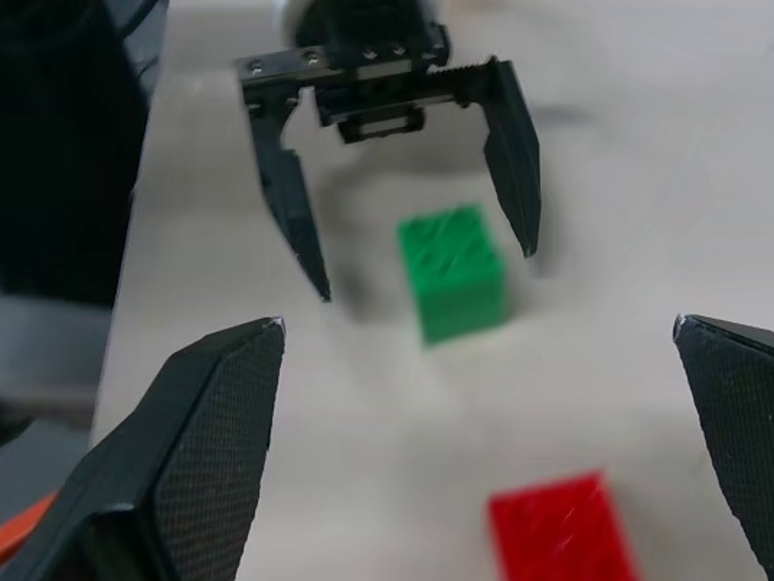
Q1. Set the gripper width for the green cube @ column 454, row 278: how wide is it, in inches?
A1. 1.2 inches.

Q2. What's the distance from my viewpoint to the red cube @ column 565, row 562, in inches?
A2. 5.4 inches.

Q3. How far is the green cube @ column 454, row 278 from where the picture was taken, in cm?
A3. 18.5 centimetres.

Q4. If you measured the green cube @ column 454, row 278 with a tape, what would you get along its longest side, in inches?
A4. 1.7 inches.

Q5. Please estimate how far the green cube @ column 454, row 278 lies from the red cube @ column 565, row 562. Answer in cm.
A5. 8.7 centimetres.

